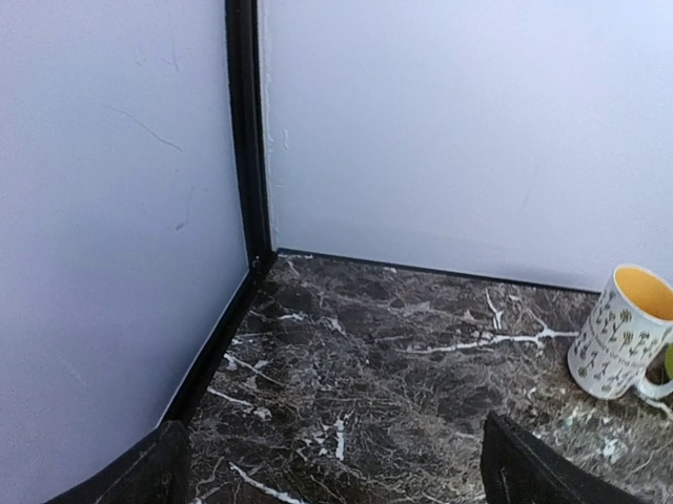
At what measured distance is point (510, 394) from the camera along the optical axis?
0.998ft

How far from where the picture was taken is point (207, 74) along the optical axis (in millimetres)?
342

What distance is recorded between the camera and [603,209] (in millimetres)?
389

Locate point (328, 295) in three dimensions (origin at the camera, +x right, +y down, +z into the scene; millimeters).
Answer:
(1, 50, 426)

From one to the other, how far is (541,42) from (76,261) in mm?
491

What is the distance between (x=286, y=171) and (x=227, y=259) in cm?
13.9

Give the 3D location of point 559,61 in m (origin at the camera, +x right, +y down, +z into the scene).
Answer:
(0.266, -0.219, 0.313)

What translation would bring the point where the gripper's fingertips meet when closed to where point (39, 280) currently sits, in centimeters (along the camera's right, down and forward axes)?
(-18.5, -3.6, 8.5)

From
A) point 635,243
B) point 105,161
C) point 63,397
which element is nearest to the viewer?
point 63,397

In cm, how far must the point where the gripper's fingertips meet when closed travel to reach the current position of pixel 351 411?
22.4

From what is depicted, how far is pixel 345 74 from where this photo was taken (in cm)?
38.4

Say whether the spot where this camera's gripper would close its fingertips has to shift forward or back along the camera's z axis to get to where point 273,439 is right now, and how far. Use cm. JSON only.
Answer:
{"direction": "forward", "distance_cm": 18.1}

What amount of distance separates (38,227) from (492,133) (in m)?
0.447

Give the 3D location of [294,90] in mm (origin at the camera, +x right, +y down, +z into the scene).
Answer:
(-40, -197, 408)

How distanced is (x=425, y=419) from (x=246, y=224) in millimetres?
340

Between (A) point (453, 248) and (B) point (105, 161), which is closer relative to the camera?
(B) point (105, 161)

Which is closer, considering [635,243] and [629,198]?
[629,198]

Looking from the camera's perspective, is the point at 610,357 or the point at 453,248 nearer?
the point at 610,357

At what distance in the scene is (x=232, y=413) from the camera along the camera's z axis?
0.293 meters

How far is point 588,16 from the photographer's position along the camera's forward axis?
0.272 meters

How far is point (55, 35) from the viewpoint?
0.498 feet

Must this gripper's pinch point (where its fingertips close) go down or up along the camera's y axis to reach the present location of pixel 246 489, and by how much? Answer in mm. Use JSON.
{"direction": "down", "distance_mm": 130}

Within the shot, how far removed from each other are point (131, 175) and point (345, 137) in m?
0.259

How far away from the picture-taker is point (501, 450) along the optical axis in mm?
79

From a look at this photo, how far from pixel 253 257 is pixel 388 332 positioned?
0.233 m

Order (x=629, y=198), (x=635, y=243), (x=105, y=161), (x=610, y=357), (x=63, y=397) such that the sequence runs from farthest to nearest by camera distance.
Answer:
1. (x=635, y=243)
2. (x=629, y=198)
3. (x=610, y=357)
4. (x=105, y=161)
5. (x=63, y=397)

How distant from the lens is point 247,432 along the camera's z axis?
0.278 m
